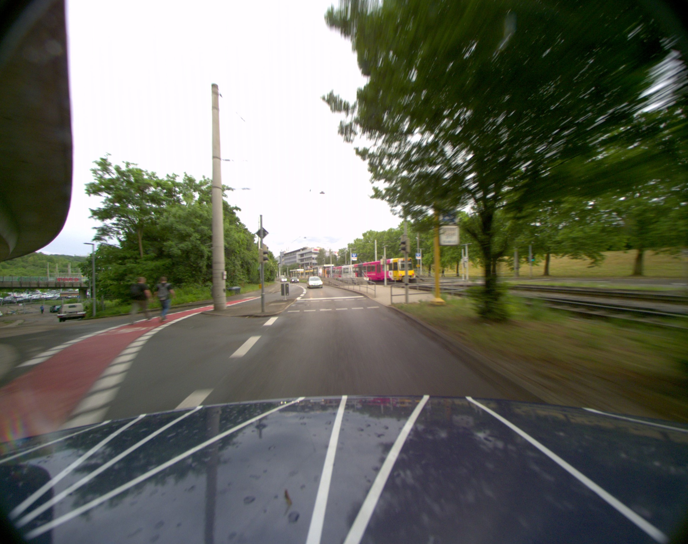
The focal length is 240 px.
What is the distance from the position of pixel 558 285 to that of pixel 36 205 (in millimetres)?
45032

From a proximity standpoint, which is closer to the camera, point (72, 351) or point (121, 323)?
point (72, 351)

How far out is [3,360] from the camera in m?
5.61

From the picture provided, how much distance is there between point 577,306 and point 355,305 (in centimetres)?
890

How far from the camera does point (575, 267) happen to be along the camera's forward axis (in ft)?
137

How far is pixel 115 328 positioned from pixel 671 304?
21232 millimetres

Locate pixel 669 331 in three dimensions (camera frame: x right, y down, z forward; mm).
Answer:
(7999, 1398, 5954)

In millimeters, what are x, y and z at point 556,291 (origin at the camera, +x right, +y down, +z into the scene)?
(13304, 1077, 15247)

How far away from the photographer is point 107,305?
26.3 metres

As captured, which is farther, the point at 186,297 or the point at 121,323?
the point at 186,297

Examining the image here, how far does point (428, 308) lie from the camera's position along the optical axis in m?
9.45

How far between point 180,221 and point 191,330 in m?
15.6

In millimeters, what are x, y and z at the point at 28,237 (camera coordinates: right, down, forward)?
(-52109, -6089, 39777)

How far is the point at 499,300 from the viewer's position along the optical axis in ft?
18.5

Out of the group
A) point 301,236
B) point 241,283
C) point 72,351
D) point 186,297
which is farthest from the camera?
point 301,236

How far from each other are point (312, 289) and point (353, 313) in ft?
60.8

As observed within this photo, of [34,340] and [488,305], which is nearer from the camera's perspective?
[488,305]

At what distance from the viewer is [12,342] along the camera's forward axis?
7.94m

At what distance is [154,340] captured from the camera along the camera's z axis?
7.01 metres

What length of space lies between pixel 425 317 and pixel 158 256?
2976 cm

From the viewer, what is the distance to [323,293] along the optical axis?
20.9 metres

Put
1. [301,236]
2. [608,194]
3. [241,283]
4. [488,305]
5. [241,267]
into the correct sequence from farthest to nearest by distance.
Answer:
[301,236] > [241,267] > [241,283] > [488,305] > [608,194]

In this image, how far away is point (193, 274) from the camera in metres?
21.2
